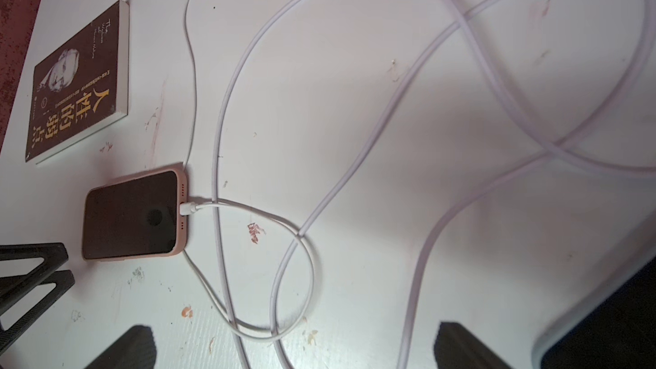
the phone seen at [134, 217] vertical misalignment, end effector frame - Down: 0.086 meters
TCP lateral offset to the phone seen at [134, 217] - Left: 0.157 meters
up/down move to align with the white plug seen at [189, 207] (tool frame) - Down: 0.060 meters
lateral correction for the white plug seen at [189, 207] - Left: 0.091 meters
